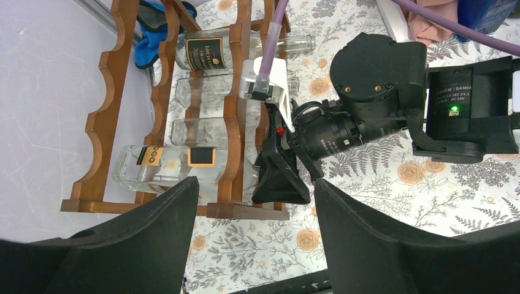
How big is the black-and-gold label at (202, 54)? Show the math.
True span: about 7.9 cm
Edge pixels: (186, 55), (222, 53)
Span in pixels = sqrt((222 - 186)^2 + (55 - 53)^2) = 36 px
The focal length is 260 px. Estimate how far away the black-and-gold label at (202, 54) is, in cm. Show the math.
Distance = focal length * true span / span in pixels = 260 * 7.9 / 36 = 57.1 cm
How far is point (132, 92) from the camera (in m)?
0.66
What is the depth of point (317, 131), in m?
0.28
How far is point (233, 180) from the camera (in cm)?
27.7
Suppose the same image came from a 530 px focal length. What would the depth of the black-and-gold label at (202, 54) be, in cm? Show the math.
Distance = focal length * true span / span in pixels = 530 * 7.9 / 36 = 116.3 cm
